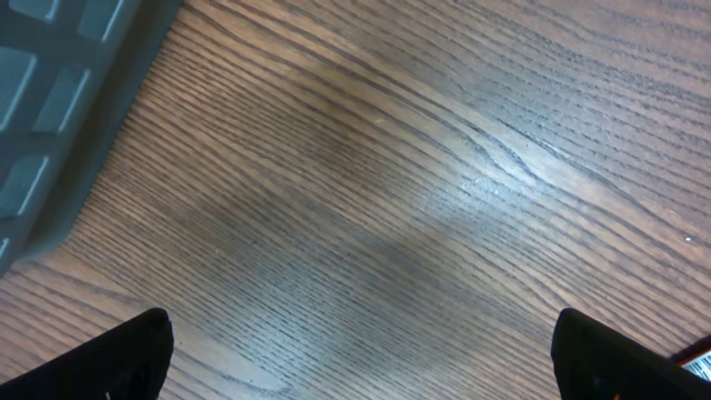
Judging by eye, the spot at pixel 563,112 is 15.8 cm from the camera.
The camera sees the spot at pixel 346,259 at a depth of 17.4 cm.
Going straight from the spot at pixel 634,58 to the spot at pixel 386,90 covers 10.7 cm.
The real-world distance between the spot at pixel 346,259 and the spot at pixel 566,378 is approximately 10.7 cm.
The estimated depth of the spot at pixel 634,58 from the camera is 15.3 cm.
A string stretched from the spot at pixel 563,112 to the spot at pixel 349,105 would measure 9.5 cm.
